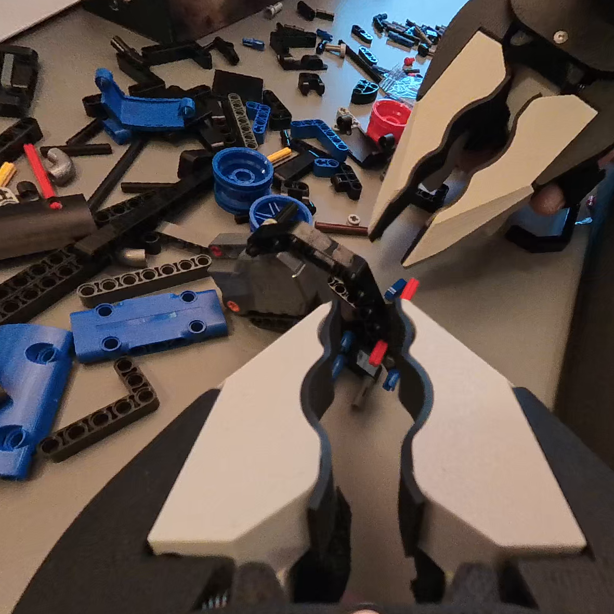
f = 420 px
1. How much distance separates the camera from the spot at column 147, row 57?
305 mm
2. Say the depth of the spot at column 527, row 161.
176 mm
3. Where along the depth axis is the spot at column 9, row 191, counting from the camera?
218 mm
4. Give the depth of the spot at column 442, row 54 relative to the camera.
198 mm
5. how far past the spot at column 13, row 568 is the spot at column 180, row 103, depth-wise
132 mm
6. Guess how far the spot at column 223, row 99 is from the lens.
295 mm
